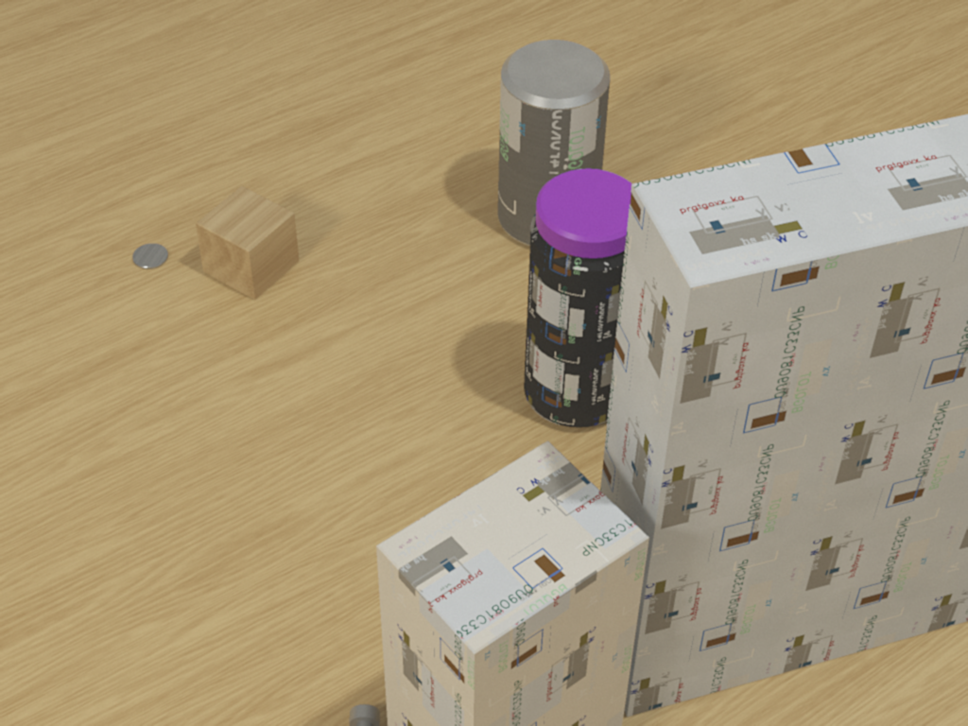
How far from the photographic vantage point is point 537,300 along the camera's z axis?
887mm

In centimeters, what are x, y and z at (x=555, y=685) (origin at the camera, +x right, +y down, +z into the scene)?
(3.1, 14.2, 71.6)

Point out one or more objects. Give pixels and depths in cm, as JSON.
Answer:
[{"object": "coin", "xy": [150, 256], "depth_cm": 104.1}]

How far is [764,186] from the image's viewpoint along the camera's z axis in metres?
0.633

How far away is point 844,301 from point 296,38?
2.197ft

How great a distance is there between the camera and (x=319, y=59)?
46.62 inches

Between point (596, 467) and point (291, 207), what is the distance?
0.950ft

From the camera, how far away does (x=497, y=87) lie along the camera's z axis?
1164 millimetres

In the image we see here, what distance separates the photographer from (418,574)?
669mm

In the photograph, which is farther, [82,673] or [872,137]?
[82,673]

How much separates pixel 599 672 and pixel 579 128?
0.368m

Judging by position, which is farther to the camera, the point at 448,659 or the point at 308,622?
the point at 308,622

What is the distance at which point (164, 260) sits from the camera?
1.039 meters

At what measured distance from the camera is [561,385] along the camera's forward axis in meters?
0.919

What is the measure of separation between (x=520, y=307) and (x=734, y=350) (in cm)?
39.4

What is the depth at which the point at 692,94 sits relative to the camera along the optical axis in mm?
1162

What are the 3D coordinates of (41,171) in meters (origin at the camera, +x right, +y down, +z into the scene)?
(-0.298, -0.129, 1.098)

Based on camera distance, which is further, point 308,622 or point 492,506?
point 308,622
